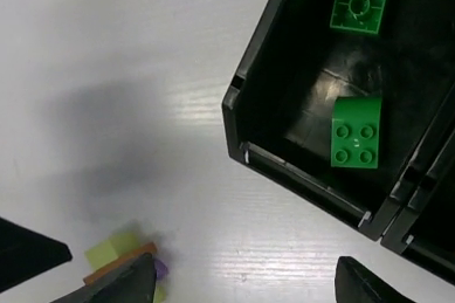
(1) to reach the black tray at pixel 420,60 do the jaws go right? (Y/N)
Solution: Y.
(2) What is the remaining forward travel for the fingers to reach the black tray at pixel 420,60 in centimetres?
Solution: Along the tool axis, the black tray at pixel 420,60 sits beyond the tool tip by 18.4 cm.
